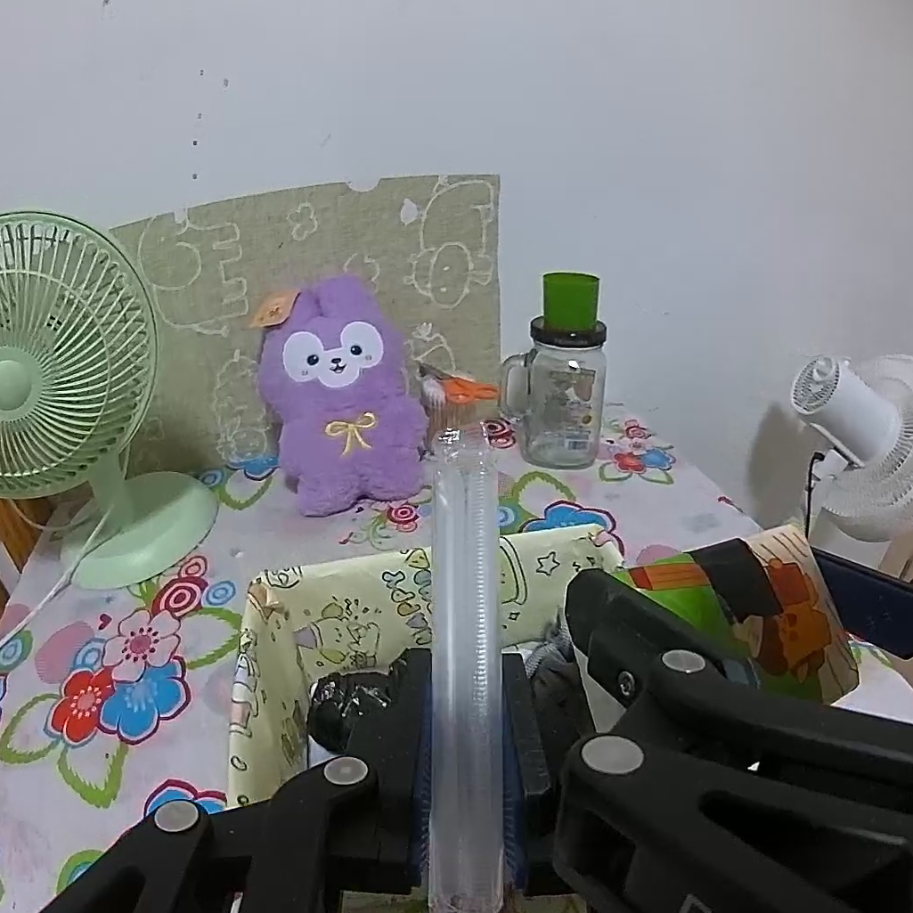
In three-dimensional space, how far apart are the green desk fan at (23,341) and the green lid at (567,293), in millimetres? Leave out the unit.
427

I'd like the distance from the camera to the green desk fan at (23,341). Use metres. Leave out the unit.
0.251

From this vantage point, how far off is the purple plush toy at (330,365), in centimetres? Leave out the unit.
45.5

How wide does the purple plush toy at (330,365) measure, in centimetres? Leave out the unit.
11.8

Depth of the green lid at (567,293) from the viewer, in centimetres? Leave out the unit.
44.4

